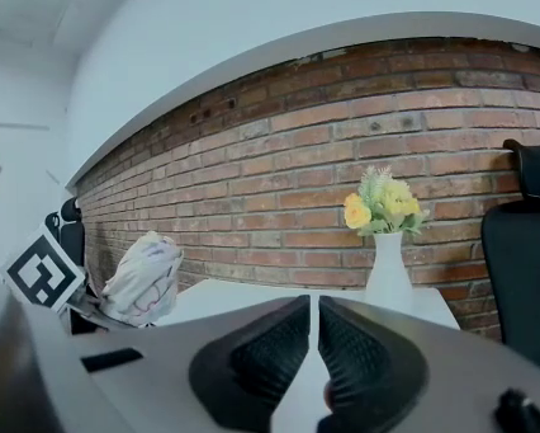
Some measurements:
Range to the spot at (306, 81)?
0.484 meters

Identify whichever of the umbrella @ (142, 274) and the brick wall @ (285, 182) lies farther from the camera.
the brick wall

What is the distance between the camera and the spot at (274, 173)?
0.577 meters

